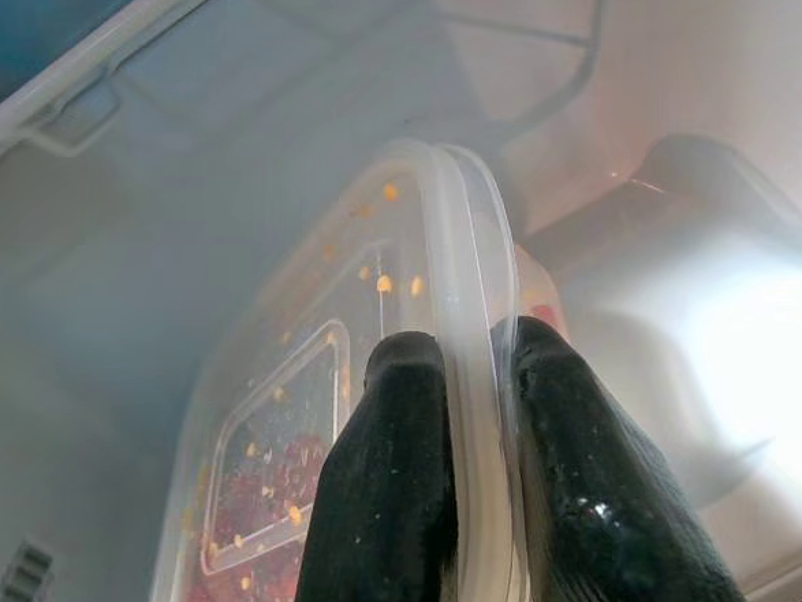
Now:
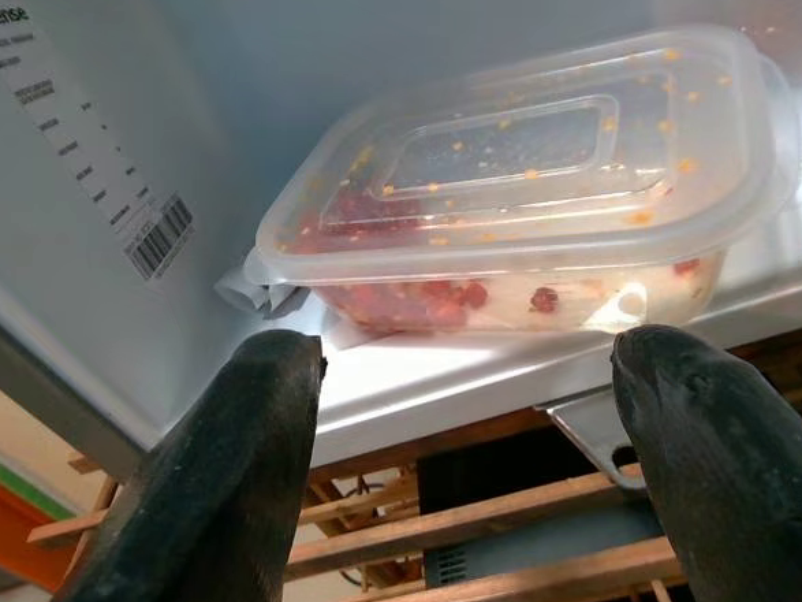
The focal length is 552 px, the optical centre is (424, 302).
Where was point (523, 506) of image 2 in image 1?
out of view
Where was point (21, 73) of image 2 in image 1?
out of view
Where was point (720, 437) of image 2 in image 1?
on the gripper
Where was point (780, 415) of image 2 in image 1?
on the gripper
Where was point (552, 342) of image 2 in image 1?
out of view
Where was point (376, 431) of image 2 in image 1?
out of view
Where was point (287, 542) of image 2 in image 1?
on the gripper
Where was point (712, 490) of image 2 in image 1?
on the gripper
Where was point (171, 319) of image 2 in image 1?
out of view
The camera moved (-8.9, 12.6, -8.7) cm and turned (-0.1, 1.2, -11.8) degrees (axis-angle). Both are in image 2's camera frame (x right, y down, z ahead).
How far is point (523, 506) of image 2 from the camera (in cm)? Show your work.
In image 1: out of view, so can't triangulate
Depth by eye ≈ 19.2 cm
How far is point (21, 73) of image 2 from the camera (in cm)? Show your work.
In image 1: out of view, so can't triangulate
Depth by eye ≈ 21.6 cm
